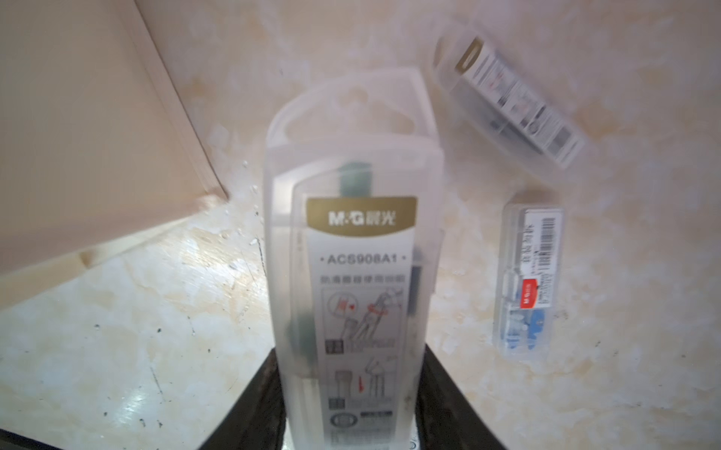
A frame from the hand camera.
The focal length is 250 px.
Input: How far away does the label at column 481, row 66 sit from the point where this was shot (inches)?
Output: 6.6
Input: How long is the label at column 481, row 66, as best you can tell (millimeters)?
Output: 108
